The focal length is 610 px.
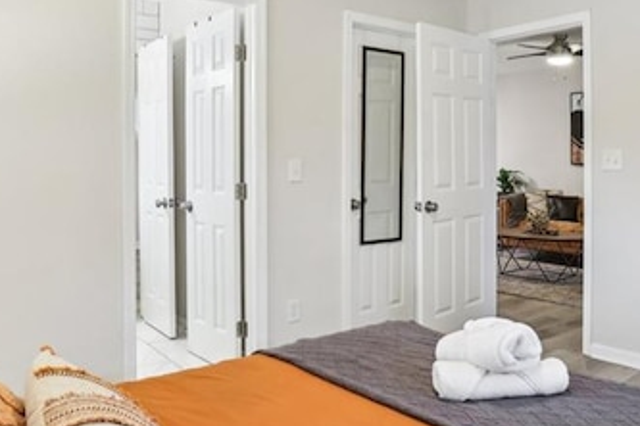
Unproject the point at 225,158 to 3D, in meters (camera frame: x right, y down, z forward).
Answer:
(-0.54, -0.34, 3.74)

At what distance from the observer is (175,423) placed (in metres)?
1.54

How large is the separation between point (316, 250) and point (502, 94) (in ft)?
16.9

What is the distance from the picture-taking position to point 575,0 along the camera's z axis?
3.68m

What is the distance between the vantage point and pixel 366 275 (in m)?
4.09

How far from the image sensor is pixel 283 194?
3638mm

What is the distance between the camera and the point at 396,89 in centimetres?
421

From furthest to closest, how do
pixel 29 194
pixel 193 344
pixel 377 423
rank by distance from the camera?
pixel 193 344
pixel 29 194
pixel 377 423

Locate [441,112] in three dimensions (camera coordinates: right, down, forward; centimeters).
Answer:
(78, -65, 382)

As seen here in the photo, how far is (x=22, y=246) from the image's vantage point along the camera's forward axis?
9.43 ft

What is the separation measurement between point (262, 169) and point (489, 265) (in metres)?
1.81

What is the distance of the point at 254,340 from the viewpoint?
3596mm

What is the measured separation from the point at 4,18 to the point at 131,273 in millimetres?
1271

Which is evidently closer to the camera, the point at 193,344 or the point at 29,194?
the point at 29,194

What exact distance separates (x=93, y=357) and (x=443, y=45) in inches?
103

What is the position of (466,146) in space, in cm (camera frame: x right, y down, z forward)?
(99, -45, 401)

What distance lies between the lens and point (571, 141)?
7.09 m

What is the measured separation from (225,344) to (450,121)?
1939 mm

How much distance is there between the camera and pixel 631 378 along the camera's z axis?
336 centimetres

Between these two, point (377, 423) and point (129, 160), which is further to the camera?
point (129, 160)

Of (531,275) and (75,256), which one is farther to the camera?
(531,275)

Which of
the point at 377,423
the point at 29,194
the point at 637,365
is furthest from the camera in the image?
the point at 637,365

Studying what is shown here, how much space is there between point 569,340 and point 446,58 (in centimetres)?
209
